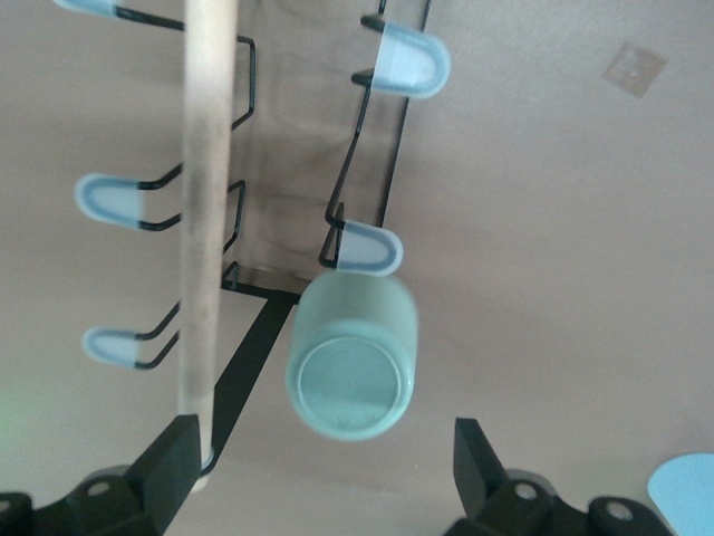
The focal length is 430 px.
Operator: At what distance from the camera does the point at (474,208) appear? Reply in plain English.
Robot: From the viewpoint of this photo, the point at (474,208) is 0.306 metres away.
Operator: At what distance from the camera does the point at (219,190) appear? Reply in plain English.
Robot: From the viewpoint of this photo, the point at (219,190) is 0.136 metres away.
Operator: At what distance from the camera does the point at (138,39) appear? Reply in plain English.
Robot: From the viewpoint of this photo, the point at (138,39) is 0.280 metres away.
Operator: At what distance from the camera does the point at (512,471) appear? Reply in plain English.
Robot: From the viewpoint of this photo, the point at (512,471) is 0.359 metres away.
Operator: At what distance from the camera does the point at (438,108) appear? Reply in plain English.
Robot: From the viewpoint of this photo, the point at (438,108) is 0.281 metres away.
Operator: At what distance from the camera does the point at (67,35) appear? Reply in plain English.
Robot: From the viewpoint of this photo, the point at (67,35) is 0.283 metres away.
